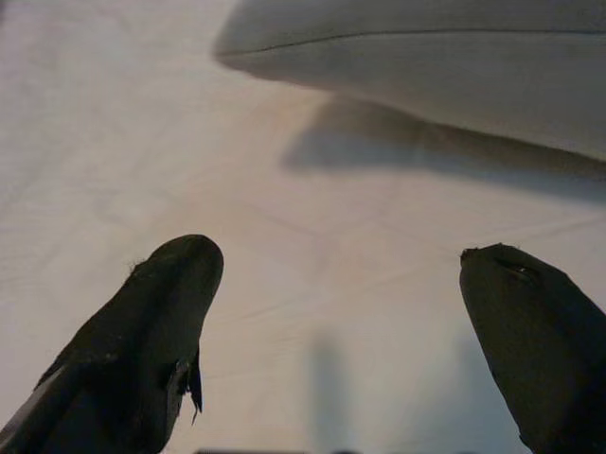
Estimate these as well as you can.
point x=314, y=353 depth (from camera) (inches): 8.1
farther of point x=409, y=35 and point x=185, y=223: point x=185, y=223
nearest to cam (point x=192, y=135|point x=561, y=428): point x=561, y=428
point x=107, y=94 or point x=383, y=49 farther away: point x=107, y=94
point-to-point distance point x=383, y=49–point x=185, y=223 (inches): 7.3
